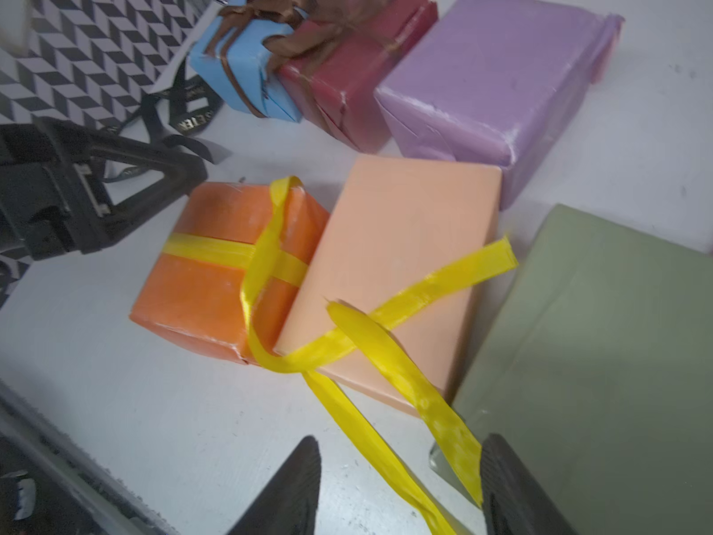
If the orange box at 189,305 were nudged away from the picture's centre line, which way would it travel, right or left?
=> Left
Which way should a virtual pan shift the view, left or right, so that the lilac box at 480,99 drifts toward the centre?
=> Right
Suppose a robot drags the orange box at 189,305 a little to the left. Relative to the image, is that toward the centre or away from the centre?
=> Away from the centre
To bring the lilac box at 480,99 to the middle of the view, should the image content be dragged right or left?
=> Left
